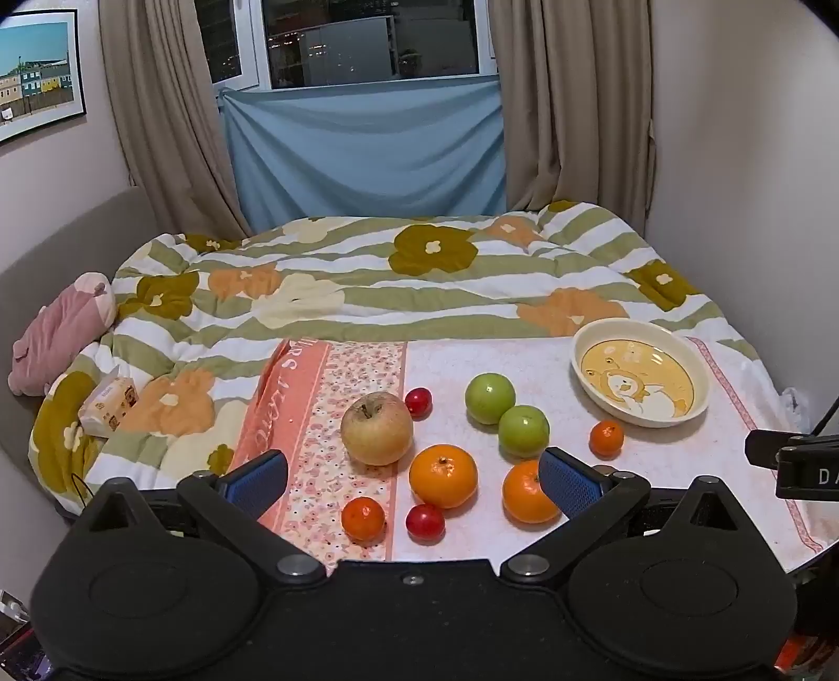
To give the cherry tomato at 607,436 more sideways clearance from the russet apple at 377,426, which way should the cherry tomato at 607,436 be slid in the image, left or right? right
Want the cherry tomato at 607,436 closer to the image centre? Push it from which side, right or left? right
